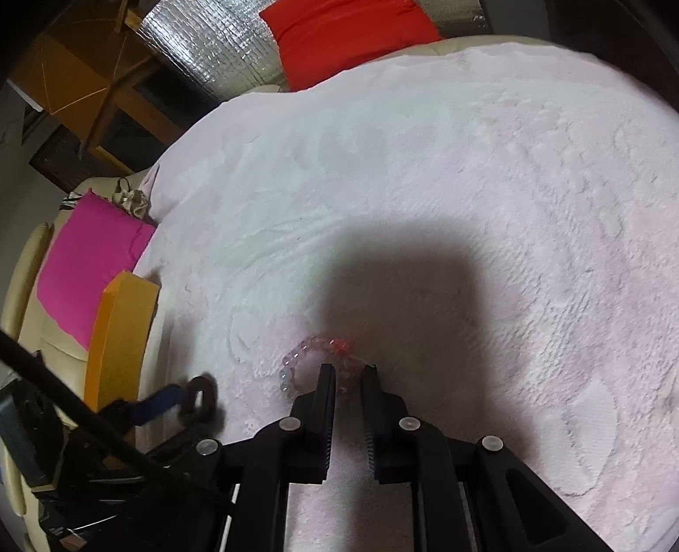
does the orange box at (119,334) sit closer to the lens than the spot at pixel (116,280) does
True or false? true
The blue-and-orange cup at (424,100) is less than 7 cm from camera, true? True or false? blue-and-orange cup not found
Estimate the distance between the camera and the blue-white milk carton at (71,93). blue-white milk carton not visible
